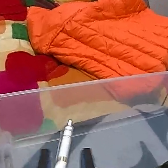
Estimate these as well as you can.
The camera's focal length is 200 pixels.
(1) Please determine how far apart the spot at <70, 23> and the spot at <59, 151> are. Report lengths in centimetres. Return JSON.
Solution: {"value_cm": 39.3}
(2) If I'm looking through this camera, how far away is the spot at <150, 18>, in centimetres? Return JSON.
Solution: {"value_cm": 60.0}
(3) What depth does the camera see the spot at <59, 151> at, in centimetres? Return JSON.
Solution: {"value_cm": 20.9}
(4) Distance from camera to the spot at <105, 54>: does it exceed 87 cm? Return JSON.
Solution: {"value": false}
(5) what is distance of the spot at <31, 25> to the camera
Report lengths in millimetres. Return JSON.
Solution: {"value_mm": 582}
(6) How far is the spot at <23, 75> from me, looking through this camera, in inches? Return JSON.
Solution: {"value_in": 16.8}
